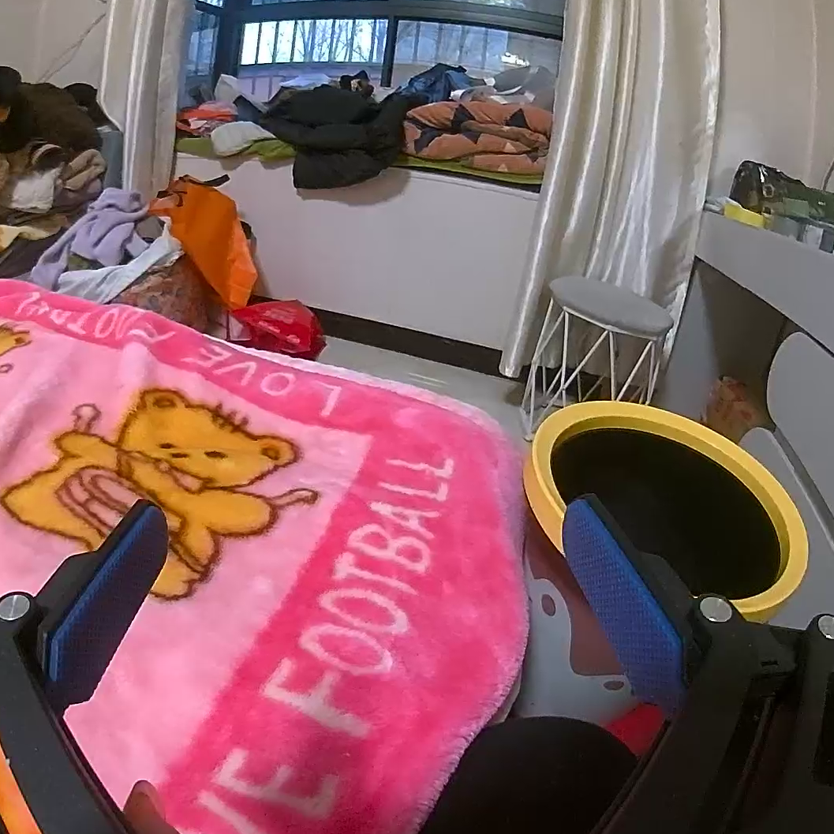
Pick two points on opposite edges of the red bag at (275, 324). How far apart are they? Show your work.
Physical size ≈ 31.8 cm
Endpoints: (230, 315), (323, 334)
Size in the image = √((323 − 230)² + (334 − 315)²) = 95 px
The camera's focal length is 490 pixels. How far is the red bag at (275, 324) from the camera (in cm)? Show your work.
Distance = focal length × physical size ÷ size in the image = 490 × 31.8 ÷ 95 = 164.0 cm
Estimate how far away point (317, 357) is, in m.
1.658
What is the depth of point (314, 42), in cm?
204.2
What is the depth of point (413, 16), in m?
1.813
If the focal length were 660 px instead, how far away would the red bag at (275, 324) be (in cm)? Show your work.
Distance = focal length × physical size ÷ size in the image = 660 × 31.8 ÷ 95 = 220.9 cm
